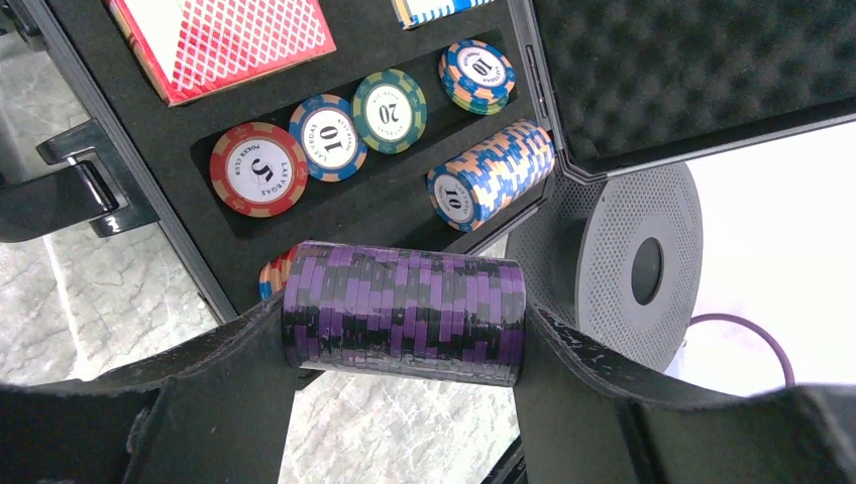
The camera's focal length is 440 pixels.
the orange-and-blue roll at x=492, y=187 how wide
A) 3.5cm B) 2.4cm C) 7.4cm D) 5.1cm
A
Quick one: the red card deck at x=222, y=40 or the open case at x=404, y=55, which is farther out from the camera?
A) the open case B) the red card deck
A
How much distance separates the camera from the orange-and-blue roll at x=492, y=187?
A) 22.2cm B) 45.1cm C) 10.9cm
A
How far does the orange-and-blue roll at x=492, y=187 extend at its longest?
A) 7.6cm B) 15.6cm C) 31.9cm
A
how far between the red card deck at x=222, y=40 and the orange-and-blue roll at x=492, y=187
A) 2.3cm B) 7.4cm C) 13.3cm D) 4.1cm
C
